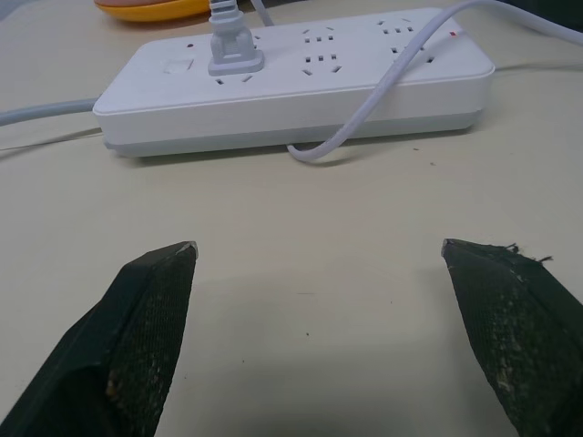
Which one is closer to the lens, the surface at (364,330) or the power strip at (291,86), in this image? the surface at (364,330)
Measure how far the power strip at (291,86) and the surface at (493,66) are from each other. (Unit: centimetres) about 9.5 cm
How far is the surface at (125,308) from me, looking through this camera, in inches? about 2.5 in
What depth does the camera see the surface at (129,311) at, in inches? about 2.5 in
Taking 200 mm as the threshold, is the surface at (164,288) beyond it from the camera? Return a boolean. false
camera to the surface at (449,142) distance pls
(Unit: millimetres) about 181 mm
